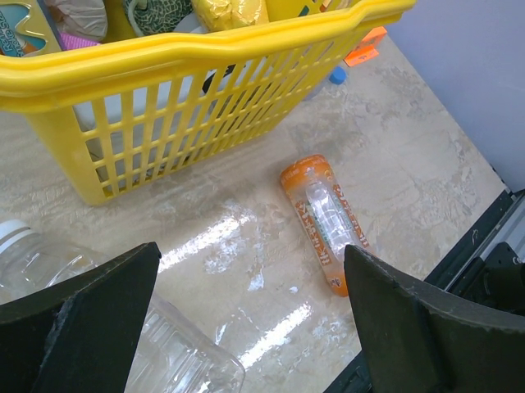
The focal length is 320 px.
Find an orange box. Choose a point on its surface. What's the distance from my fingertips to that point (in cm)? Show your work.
Where the fingertips would meet: at (250, 251), depth ≈ 14.8 cm
Orange box: at (365, 51), depth ≈ 61.3 cm
Ahead = object depth - fingertip depth = 61.3 - 14.8 = 46.5 cm
Right of the fingertips ≈ 19.7 cm
Down from the fingertips ≈ -31.1 cm
Total distance = √(ahead² + right² + down²) = √(46.5² + 19.7² + (-31.1)²) = 59.3 cm
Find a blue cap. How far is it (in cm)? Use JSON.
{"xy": [338, 77], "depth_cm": 54.8}
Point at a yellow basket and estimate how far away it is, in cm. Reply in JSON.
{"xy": [126, 112], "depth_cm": 19.2}
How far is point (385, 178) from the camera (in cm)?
51.3
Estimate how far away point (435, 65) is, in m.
0.69
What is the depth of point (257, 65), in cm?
22.8
